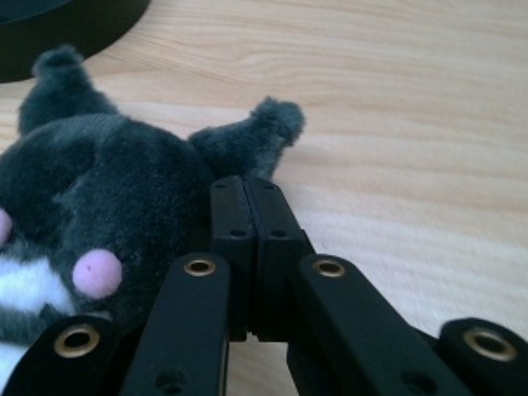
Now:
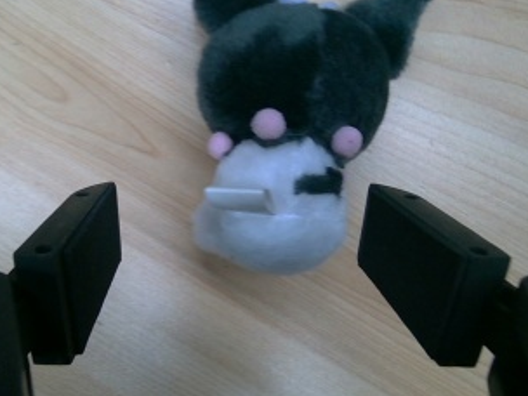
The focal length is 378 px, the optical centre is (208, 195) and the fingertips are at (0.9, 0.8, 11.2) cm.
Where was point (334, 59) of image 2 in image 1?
[111, 164]
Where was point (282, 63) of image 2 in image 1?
[42, 161]
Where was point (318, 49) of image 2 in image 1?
[95, 151]
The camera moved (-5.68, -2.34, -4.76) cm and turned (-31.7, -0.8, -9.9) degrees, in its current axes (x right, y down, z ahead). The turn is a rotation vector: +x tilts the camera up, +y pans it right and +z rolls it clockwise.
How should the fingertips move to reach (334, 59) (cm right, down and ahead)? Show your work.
Same point in image 1: (111, 164)
Lens distortion: small
Without the rotation = (111, 164) rotated by (31.7, 0.8, 9.9) degrees = (123, -104)
Shift in x = 123 − 334 = -211 px
Pixels from centre = 123 − 208 = -85 px
Depth = (focal length × move right − pixels from centre × move ahead) / shift = (378 × (-5.68) − (-85) × (-4.76)) / (-211) = (-2147.04 − 404.6) / (-211) = -2551.64 / (-211) = 12.1 cm
Right of the camera = (x − centre x) × depth / focal length = (334 − 208) × 12.1 / 378 = 4.0 cm
Down from the camera = (y − centre y) × depth / focal length = (59 − 195) × 12.1 / 378 = -4.4 cm
Offset = (right, down, depth) − fingertips = (4.0, -4.4, 12.1) − (0.9, 0.8, 11.2) = (3.1, -5.2, 0.9) cm
Between the fingers? no
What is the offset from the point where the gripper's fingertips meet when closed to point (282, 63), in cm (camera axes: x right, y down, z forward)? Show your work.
Same point in image 1: (42, 161)
Lens distortion: small
Without the rotation = (42, 161) rotated by (31.7, 0.8, 9.9) degrees = (36, -126)
Shift in x = 36 − 282 = -246 px
Pixels from centre = 36 − 208 = -172 px
Depth = (focal length × move right − pixels from centre × move ahead) / shift = (378 × (-5.68) − (-172) × (-4.76)) / (-246) = (-2147.04 − 818.72) / (-246) = -2965.76 / (-246) = 12.1 cm
Right of the camera = (x − centre x) × depth / focal length = (282 − 208) × 12.1 / 378 = 2.4 cm
Down from the camera = (y − centre y) × depth / focal length = (63 − 195) × 12.1 / 378 = -4.2 cm
Offset = (right, down, depth) − fingertips = (2.4, -4.2, 12.1) − (0.9, 0.8, 11.2) = (1.5, -5.0, 0.9) cm
Between the fingers? no
